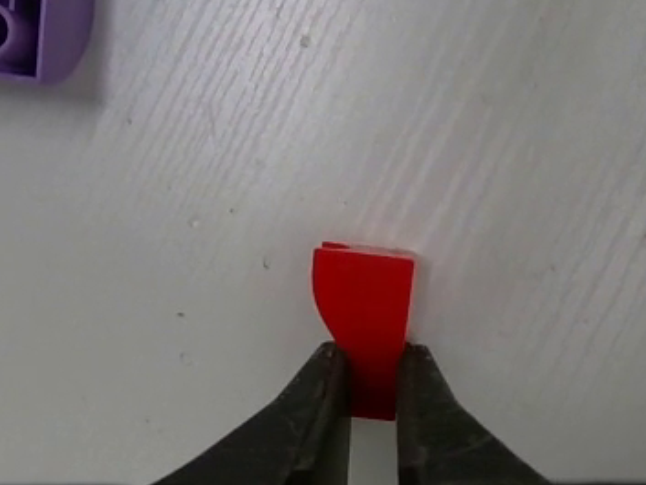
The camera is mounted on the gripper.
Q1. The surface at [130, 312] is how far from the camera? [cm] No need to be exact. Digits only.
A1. 15

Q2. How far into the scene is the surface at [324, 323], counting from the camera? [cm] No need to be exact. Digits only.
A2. 14

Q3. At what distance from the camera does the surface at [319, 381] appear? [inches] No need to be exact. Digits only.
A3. 5

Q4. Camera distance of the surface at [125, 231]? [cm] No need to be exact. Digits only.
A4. 15

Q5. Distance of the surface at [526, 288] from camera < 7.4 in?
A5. yep

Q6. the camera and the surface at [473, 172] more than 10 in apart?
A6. nope

